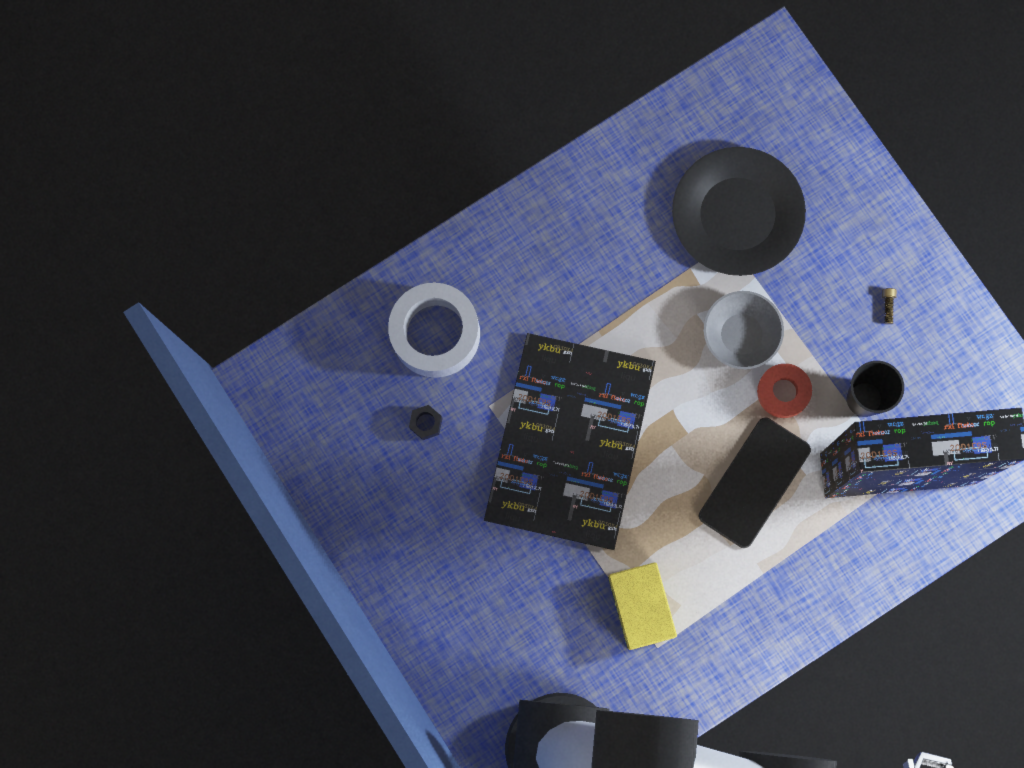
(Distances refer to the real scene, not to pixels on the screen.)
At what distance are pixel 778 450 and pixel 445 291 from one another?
0.472 metres

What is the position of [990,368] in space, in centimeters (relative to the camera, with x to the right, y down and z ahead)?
(61.7, -2.0, 227.1)

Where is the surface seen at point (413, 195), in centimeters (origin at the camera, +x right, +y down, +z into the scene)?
(-17.2, -32.8, 306.9)

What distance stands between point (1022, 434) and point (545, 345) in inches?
24.48

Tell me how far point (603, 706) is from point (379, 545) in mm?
350

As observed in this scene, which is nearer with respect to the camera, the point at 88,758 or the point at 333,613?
the point at 333,613

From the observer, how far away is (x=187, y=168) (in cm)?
309.1

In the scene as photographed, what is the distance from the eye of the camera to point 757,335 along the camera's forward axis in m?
2.283

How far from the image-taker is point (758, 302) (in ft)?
7.458

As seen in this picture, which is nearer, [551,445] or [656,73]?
[551,445]

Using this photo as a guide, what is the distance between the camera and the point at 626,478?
2251mm

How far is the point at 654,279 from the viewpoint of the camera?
2305 millimetres

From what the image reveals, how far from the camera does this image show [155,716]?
2.933 meters

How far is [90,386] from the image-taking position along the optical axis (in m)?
3.031

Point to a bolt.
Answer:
(889,304)

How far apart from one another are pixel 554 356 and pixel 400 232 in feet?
2.781

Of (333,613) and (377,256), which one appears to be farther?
(377,256)

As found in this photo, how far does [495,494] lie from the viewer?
225.3 centimetres
